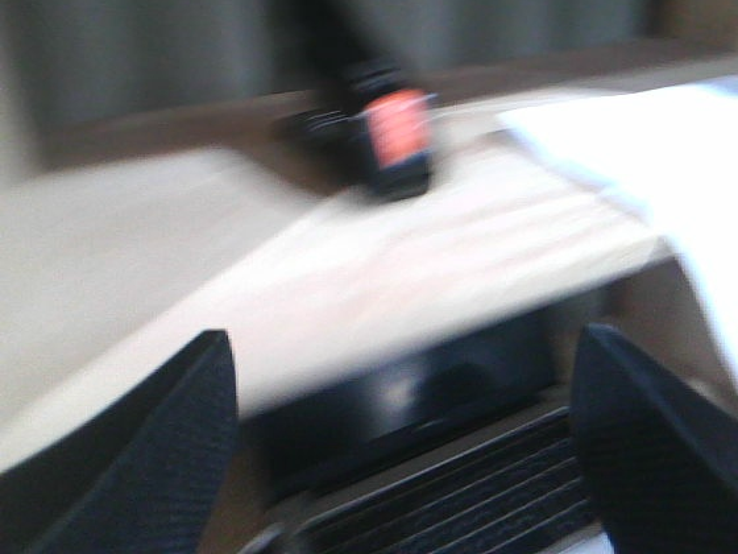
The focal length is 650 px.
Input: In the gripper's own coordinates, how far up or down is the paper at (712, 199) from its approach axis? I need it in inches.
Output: Move 1.5 in down.
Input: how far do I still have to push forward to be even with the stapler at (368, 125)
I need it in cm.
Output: It's 20.3 cm.
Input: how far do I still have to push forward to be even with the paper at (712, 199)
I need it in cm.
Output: It's 18.9 cm.
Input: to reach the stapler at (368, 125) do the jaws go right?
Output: no
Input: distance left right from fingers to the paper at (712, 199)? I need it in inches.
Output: Best guess: 5.9 in to the right.
